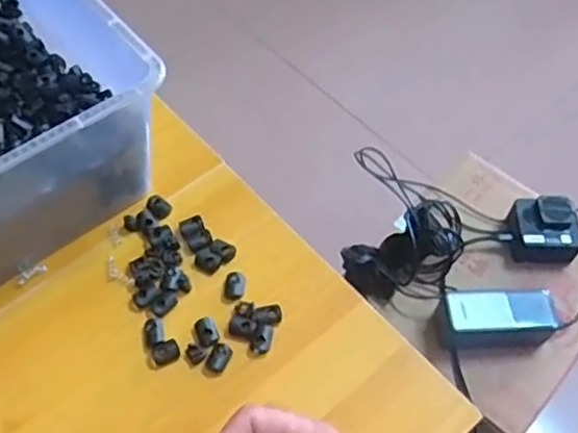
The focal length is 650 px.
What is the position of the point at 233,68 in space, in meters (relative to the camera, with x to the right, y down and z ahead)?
(-0.114, -0.306, 1.349)

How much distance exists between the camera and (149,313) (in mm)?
502

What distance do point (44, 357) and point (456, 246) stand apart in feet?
1.61

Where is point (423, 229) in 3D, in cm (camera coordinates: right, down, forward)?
(16.2, 1.6, 78.9)

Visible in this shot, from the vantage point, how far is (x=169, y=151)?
0.59 metres

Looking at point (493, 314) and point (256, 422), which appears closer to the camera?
point (256, 422)

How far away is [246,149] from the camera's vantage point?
1.34m

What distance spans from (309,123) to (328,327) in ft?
2.74

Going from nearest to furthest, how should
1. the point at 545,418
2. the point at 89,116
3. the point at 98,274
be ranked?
the point at 89,116 < the point at 98,274 < the point at 545,418

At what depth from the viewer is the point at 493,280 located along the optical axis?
825 mm

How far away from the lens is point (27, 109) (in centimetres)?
56.5

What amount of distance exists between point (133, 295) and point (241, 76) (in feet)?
2.97

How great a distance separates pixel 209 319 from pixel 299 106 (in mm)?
864

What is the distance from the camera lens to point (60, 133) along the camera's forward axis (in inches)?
16.62

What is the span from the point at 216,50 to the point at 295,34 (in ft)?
3.46

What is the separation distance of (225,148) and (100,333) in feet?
2.92

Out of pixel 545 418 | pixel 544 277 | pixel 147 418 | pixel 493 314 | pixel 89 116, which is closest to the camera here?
pixel 89 116

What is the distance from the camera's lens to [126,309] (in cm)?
50.6

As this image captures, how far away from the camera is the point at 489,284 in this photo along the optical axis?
0.82 m

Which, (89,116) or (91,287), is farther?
(91,287)

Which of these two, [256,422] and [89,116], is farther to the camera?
[89,116]

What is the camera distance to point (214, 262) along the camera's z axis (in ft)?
1.71

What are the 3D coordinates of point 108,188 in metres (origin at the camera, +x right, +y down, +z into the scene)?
(-0.152, -0.023, 0.553)
